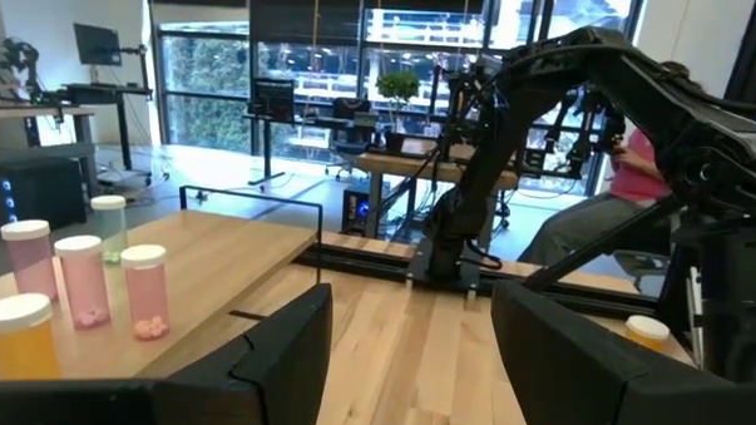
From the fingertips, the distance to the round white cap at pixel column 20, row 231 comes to thirty-two centimetres.
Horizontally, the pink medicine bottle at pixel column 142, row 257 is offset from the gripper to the left.
